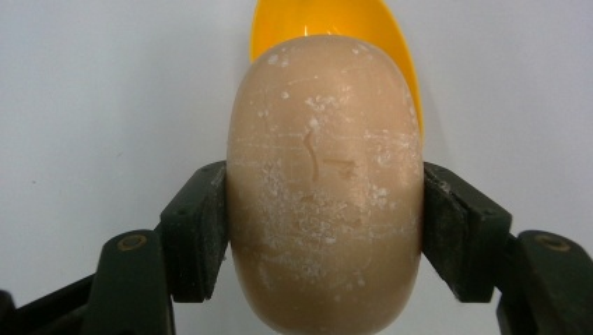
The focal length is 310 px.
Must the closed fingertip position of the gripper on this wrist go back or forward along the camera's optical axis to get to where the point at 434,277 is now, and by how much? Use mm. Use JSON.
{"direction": "forward", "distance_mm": 67}

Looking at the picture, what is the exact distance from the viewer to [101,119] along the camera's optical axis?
0.18 m

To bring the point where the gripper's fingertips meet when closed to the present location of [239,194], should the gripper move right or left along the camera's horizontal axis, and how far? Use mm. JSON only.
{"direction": "left", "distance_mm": 23}

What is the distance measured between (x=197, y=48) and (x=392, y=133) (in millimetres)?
158

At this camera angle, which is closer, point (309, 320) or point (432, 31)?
point (309, 320)

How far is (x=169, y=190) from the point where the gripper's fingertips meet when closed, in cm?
10.9

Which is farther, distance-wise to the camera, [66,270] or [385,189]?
[66,270]

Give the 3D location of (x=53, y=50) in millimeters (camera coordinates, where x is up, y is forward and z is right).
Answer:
(73, 188, -151)

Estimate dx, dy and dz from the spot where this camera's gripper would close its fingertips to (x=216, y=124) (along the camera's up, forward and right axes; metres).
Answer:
(0.032, 0.073, -0.058)

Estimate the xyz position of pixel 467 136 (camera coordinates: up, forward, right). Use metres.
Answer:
(0.019, 0.188, 0.107)

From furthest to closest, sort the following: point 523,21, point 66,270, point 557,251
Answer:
point 523,21
point 66,270
point 557,251

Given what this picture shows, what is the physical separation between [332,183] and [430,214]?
0.03 metres

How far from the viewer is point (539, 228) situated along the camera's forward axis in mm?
184

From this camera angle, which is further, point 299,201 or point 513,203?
point 513,203

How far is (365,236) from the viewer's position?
0.07m

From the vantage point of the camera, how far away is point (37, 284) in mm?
175

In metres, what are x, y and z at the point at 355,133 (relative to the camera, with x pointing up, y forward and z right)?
(0.008, 0.071, 0.014)

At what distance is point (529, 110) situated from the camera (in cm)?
19.0

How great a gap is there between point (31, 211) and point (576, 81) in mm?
346

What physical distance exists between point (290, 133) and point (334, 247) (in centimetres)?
2.9

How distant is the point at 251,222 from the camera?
3.02 inches

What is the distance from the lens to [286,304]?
76 mm

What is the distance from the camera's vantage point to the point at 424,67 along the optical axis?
0.628 feet

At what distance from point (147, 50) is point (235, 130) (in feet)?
0.49

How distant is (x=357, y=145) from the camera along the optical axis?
7.1 centimetres

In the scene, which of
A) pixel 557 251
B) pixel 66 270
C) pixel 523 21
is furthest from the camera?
pixel 523 21

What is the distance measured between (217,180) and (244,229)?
0.049 feet
